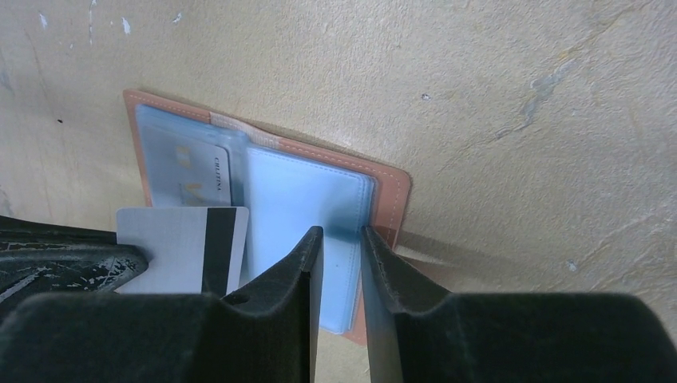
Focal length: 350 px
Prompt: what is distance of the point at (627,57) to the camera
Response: 92 millimeters

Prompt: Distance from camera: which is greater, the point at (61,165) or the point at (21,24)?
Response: The point at (61,165)

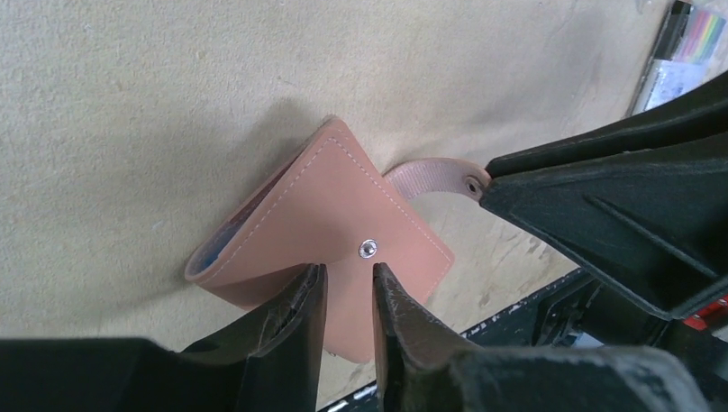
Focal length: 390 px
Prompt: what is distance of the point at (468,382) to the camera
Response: 34 millimeters

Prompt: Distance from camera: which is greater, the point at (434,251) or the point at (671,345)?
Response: The point at (671,345)

